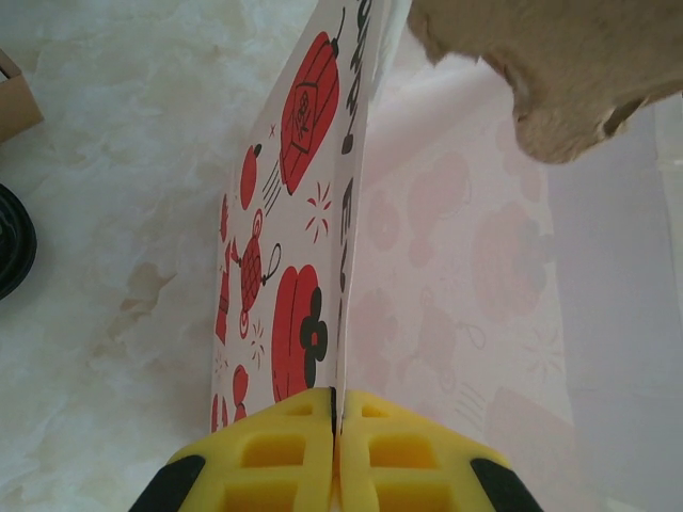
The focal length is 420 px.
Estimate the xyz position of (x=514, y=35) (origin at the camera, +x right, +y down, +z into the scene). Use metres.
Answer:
(0.038, -0.047, 0.088)

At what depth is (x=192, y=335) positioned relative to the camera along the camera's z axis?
12.52 inches

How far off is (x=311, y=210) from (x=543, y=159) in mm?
66

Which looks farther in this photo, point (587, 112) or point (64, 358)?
point (64, 358)

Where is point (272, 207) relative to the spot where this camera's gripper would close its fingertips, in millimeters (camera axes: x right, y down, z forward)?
(-26, -56, 81)

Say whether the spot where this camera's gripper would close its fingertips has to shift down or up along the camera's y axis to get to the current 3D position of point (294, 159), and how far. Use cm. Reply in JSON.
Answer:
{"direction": "up", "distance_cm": 7.1}

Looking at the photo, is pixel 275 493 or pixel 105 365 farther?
pixel 105 365

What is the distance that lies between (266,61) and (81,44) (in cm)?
15.1

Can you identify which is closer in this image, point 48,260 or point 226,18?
point 48,260

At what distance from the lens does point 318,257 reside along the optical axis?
12.0 cm

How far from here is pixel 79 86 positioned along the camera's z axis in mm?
323

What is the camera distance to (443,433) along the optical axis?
0.07m

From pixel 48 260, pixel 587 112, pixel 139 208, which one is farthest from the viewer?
pixel 139 208

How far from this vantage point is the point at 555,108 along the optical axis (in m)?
0.10

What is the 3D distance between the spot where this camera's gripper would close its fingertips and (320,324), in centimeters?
2.6

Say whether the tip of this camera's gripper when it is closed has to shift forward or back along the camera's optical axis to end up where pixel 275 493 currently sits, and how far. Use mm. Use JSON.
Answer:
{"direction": "back", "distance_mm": 34}

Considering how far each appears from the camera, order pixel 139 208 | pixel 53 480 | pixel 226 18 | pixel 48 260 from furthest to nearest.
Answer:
1. pixel 226 18
2. pixel 139 208
3. pixel 48 260
4. pixel 53 480

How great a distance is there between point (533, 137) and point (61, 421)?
0.32 m

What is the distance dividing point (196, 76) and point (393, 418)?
0.36m

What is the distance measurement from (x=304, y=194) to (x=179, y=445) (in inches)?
9.69

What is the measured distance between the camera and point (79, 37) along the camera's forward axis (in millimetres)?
331

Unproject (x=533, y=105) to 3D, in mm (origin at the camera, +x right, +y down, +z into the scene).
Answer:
(47, -37, 100)

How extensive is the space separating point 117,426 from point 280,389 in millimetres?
210

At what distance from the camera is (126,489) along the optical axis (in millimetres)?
281

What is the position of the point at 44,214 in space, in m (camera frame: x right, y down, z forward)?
(-0.207, -0.032, 0.296)

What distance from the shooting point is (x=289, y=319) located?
0.453 feet

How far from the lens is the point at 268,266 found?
171mm
